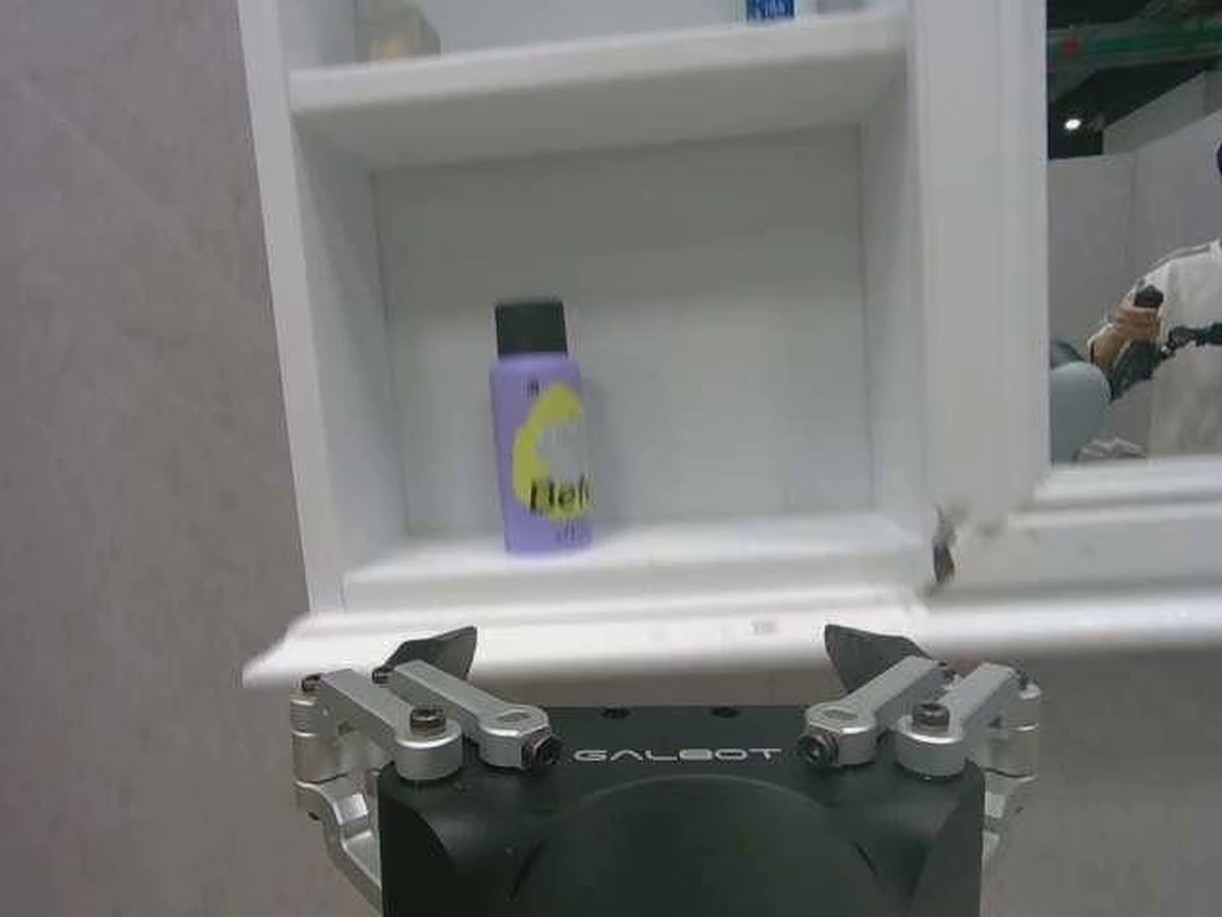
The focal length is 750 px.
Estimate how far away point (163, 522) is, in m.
0.451
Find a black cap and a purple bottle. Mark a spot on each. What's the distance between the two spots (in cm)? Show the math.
Black cap: pixel (527, 323), depth ~ 35.5 cm
Purple bottle: pixel (537, 377), depth ~ 35.3 cm
Offset across the image ~ 2.6 cm
Depth offset = 35.5 - 35.3 = 0.2 cm
Straight-line distance = sqrt(offset across the image**2 + depth offset**2) = sqrt(2.6**2 + 0.2**2) = 2.6 cm
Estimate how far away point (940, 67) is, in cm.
28.7
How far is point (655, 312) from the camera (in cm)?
41.4
